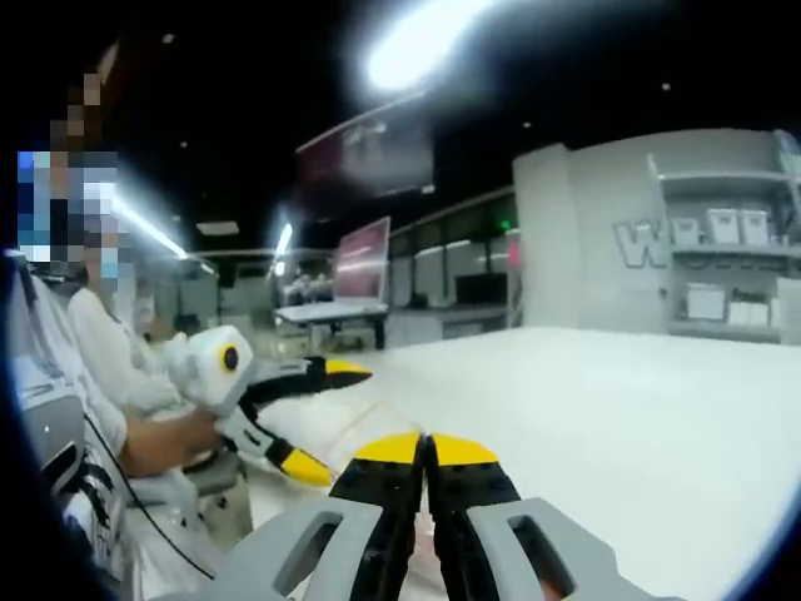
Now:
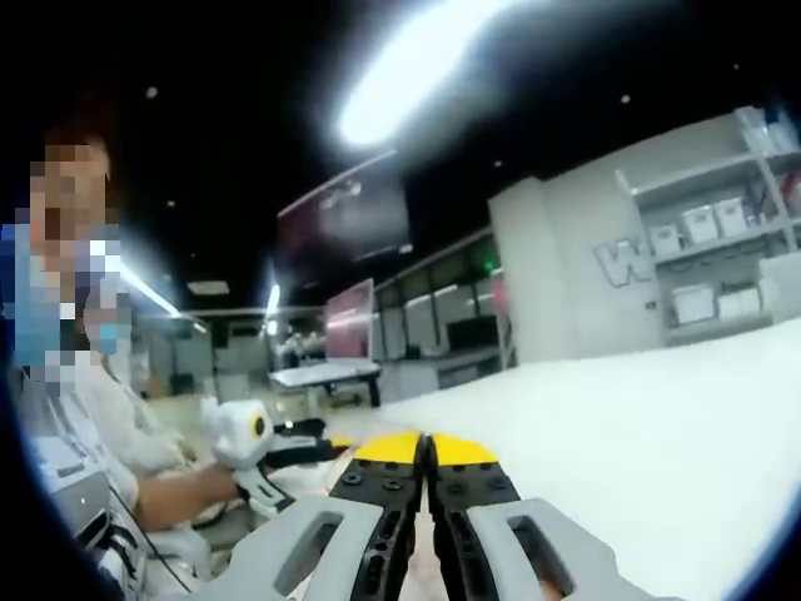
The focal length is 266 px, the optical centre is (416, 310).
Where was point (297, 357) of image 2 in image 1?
[303, 298]
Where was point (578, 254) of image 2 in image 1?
[597, 228]
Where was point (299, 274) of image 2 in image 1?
[314, 210]
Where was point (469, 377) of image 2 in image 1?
[474, 331]
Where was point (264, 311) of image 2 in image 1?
[273, 251]
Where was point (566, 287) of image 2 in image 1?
[580, 258]
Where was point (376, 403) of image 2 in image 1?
[380, 346]
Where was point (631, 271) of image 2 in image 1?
[647, 254]
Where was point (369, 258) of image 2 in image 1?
[390, 195]
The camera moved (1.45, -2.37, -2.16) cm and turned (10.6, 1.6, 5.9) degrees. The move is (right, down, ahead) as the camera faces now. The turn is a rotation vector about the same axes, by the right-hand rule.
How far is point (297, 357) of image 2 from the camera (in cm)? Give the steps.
In image 1: (303, 298)
Lens distortion: too large to triangulate
Estimated depth ≈ 414.3 cm
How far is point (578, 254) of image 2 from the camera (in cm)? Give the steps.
In image 1: (597, 228)
Lens distortion: too large to triangulate
Estimated depth ≈ 253.4 cm
